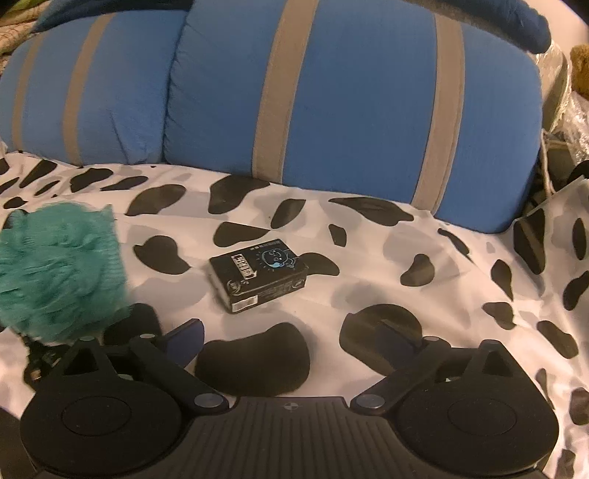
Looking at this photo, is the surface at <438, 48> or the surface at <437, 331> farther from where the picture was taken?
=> the surface at <438, 48>
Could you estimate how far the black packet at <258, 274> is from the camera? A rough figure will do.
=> approx. 22 centimeters
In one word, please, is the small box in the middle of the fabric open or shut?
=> Shut
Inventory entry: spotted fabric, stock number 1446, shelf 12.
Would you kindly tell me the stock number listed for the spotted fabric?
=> The stock number listed for the spotted fabric is 1446.
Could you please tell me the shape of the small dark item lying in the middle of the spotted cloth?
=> It is a flat rectangular box.
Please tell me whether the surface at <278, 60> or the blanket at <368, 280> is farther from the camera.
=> the surface at <278, 60>
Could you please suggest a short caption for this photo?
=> Gripper facing a small box on spotted fabric
